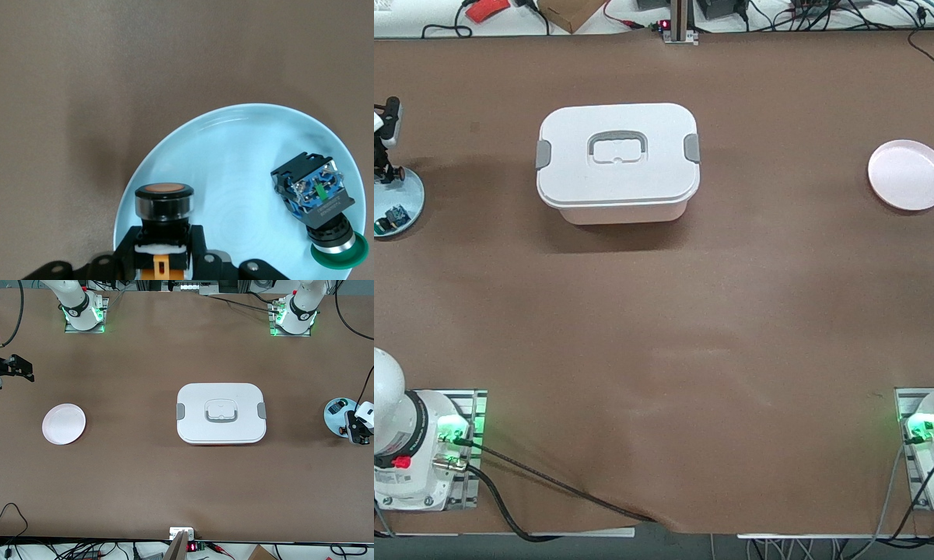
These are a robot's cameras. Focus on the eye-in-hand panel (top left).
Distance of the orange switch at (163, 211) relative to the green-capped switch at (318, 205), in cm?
approximately 10.4cm
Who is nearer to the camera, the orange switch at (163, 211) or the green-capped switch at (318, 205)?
the orange switch
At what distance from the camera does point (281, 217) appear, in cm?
approximately 19.4cm
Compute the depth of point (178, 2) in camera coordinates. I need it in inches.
approximately 6.3in
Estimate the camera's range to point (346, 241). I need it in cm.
approximately 17.3cm
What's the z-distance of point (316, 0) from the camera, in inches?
approximately 7.0in
